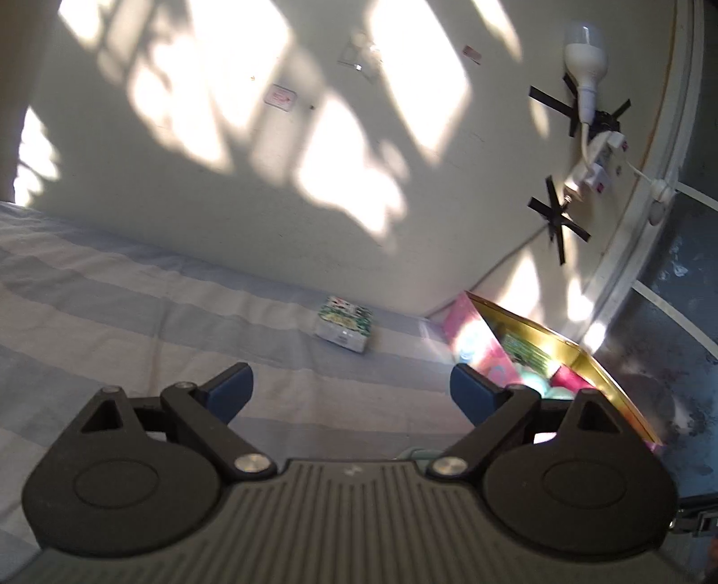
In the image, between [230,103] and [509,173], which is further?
[509,173]

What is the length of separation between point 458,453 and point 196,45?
40.8 centimetres

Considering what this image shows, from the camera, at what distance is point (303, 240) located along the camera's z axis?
418mm

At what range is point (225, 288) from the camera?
1.139 feet

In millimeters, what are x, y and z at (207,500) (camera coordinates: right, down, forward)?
(-26, 39, 48)

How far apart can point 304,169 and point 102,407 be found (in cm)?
34.9

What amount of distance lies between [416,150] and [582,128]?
0.279 metres

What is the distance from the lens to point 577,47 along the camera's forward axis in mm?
311

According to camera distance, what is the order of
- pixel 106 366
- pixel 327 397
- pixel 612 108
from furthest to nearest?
pixel 612 108
pixel 327 397
pixel 106 366

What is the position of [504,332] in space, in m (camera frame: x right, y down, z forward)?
(0.271, 0.078, 0.545)

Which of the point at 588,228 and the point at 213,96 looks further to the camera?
the point at 588,228

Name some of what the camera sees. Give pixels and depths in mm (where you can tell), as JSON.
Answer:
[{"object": "striped blue sheet", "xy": [134, 315], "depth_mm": 237}, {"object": "tin", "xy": [476, 341], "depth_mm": 389}, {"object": "small green patterned box", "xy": [343, 330], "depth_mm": 335}, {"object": "bulb", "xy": [586, 45]}]

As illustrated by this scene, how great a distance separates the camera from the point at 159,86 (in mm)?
274

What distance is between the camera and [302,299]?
40.5 centimetres

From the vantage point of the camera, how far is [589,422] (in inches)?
2.80

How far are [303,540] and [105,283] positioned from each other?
305 millimetres

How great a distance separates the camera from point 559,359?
1.798ft

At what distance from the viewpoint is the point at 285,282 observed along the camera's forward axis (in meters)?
0.436
